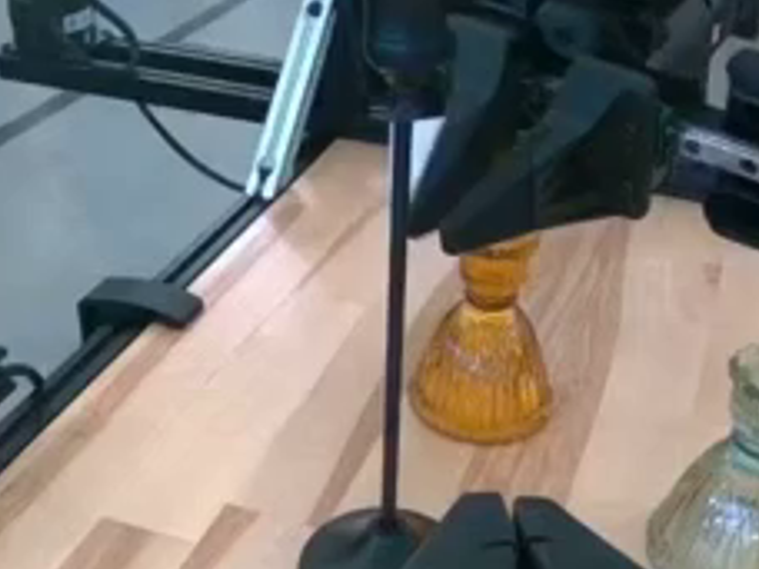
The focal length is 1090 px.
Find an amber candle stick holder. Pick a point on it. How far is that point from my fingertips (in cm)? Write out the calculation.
Where the fingertips would meet: pixel (512, 542), depth ≈ 10.9 cm
Amber candle stick holder: pixel (484, 387), depth ≈ 48.4 cm
Forward = object depth - fingertip depth = 48.4 - 10.9 = 37.5 cm
Right of the fingertips ≈ 2.4 cm
Down from the fingertips ≈ -0.5 cm
Total distance = sqrt(forward^2 + right^2 + down^2) = sqrt(37.5^2 + 2.4^2 + (-0.5)^2) = 37.6 cm
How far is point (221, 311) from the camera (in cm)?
56.3
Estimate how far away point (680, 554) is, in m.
0.417
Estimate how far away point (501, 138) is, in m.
0.337
